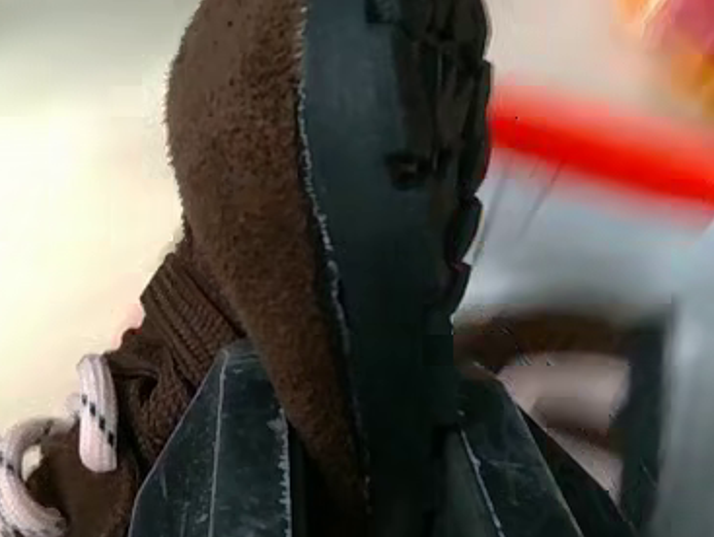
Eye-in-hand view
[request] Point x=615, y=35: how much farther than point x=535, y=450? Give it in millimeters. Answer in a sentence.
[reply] It's 238 mm farther away.
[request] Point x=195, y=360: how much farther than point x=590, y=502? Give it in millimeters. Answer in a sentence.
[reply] It's 33 mm farther away.
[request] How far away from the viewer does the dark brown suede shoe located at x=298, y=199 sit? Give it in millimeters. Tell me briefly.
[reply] Somewhere near 71 mm.
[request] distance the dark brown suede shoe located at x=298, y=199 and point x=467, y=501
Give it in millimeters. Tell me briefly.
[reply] Around 31 mm, point to point.
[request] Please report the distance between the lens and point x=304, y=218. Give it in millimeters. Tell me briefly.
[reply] Around 71 mm.
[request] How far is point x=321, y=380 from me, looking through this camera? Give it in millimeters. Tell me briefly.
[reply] About 71 mm.
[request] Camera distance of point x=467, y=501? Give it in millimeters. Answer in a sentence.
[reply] It's roughly 69 mm from the lens.
